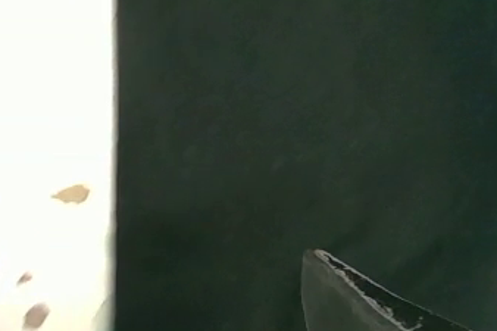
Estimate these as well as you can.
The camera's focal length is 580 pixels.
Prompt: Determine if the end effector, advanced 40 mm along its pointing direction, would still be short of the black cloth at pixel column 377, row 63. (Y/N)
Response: Y.

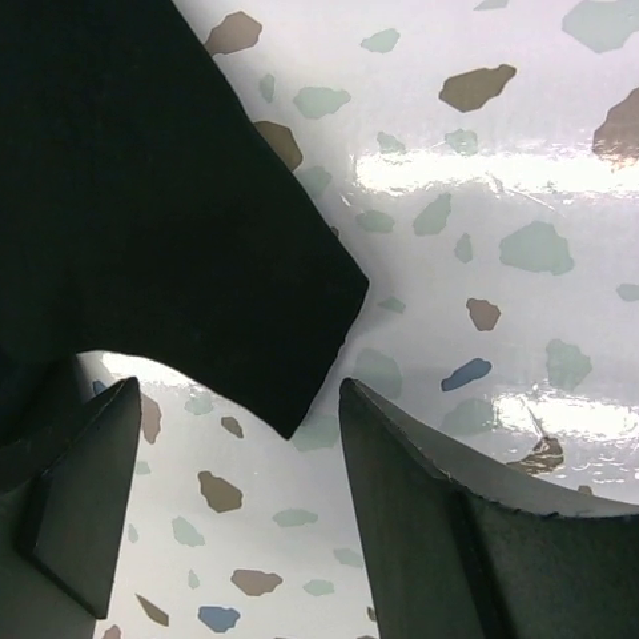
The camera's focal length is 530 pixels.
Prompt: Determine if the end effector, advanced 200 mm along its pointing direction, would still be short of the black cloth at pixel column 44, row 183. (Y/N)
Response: N.

